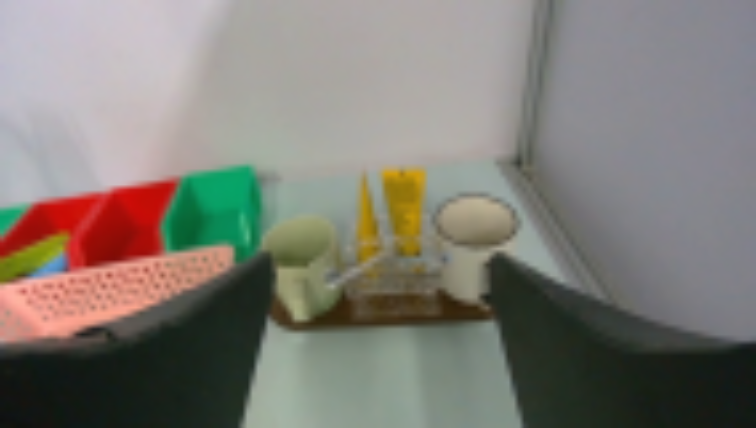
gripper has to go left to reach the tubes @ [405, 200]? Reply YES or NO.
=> NO
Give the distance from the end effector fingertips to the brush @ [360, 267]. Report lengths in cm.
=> ~24.5 centimetres
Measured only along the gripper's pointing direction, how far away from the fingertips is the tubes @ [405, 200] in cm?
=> ~20.1 centimetres
